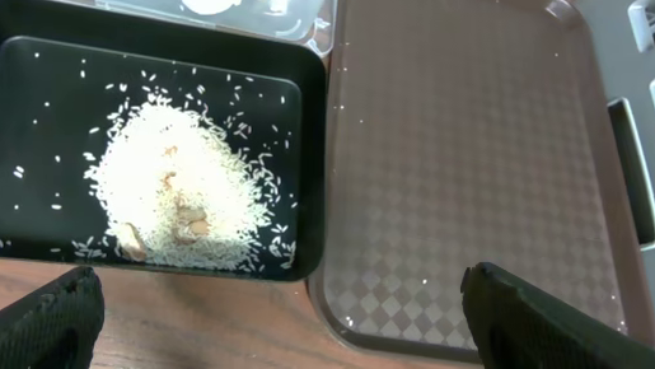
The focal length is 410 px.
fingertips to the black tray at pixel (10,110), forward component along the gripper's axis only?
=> 21.6 centimetres
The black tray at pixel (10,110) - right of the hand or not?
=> no
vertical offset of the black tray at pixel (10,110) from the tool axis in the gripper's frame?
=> 4.3 centimetres down
